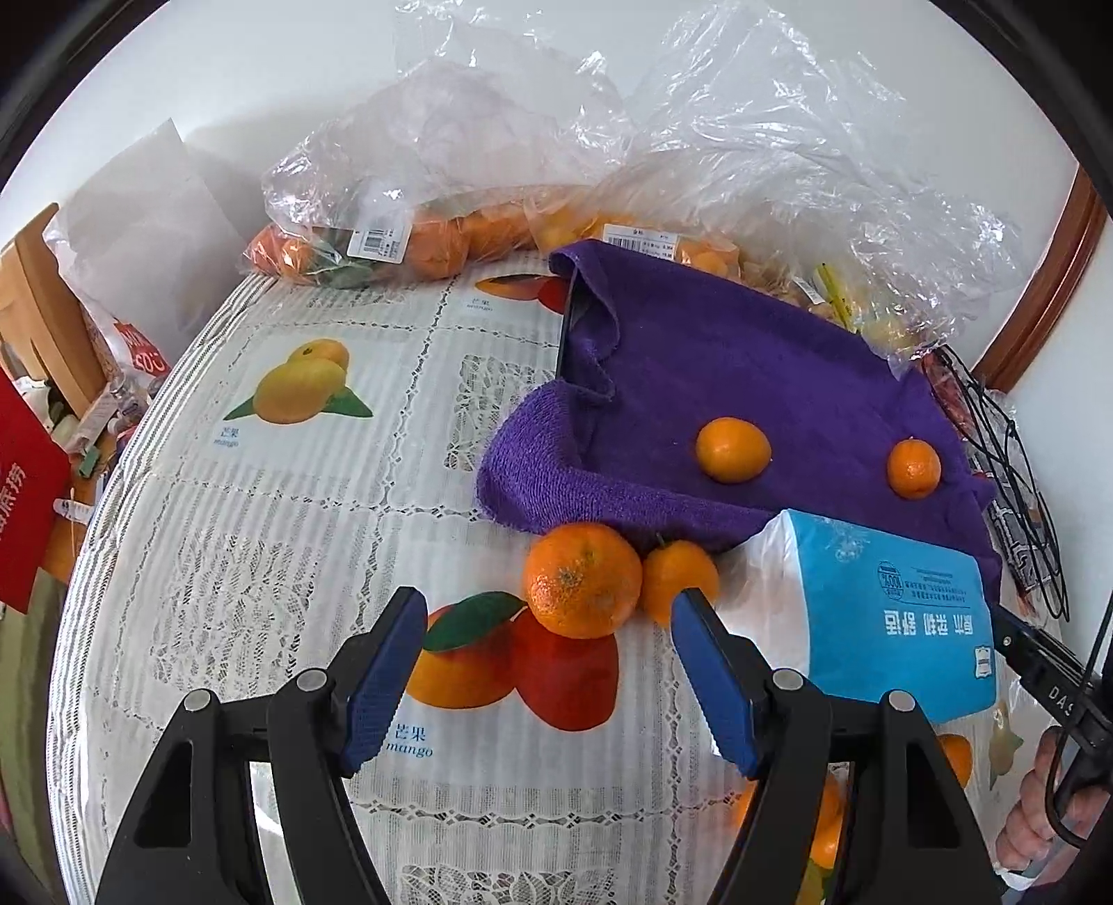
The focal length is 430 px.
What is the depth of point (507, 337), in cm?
24.3
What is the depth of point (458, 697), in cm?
13.7
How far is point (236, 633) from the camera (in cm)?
13.0
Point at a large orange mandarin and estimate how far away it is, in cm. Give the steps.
Position in the image: (581, 576)
Edges: (523, 580), (641, 580)
Size in pixels = 641 − 523 = 118 px
Physical size ≈ 4.1 cm
Depth = focal length × physical size ÷ size in pixels = 430 × 4.1 ÷ 118 = 14.9 cm
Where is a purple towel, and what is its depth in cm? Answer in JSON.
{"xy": [678, 347], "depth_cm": 26.2}
